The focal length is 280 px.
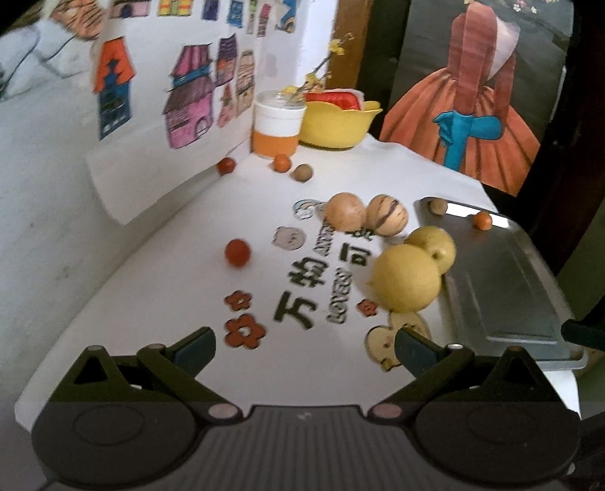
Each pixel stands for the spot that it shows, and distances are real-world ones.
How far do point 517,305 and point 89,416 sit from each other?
1.238 feet

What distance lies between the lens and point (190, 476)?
0.037 meters

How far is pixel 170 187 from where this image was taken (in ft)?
0.838

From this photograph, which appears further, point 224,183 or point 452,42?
point 452,42

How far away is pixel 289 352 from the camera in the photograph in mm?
196

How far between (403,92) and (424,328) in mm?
804

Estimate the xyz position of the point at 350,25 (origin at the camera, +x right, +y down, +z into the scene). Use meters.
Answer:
(0.107, -0.552, 0.475)

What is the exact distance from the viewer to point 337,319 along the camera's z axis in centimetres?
22.4

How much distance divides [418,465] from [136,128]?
0.897 ft

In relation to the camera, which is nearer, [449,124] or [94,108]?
[94,108]

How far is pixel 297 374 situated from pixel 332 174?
344mm

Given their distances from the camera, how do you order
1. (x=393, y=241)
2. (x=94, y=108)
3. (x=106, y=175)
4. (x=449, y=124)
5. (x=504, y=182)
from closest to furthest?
(x=94, y=108), (x=106, y=175), (x=393, y=241), (x=449, y=124), (x=504, y=182)

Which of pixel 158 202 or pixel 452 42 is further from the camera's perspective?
pixel 452 42

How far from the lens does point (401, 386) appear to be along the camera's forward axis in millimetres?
184

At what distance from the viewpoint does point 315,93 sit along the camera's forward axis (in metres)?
0.484

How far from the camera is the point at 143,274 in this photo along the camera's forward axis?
22.2 centimetres

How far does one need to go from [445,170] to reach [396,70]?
0.392 m

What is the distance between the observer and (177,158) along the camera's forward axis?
257mm

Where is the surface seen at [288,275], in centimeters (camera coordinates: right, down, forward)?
(-1.5, 1.2, 25.4)

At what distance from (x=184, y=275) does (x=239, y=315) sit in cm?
6.6

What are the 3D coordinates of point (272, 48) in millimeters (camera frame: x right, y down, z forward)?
(-58, -381, 391)

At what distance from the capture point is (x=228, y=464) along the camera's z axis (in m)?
0.042

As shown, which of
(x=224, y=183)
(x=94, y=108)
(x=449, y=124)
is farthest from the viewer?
(x=449, y=124)
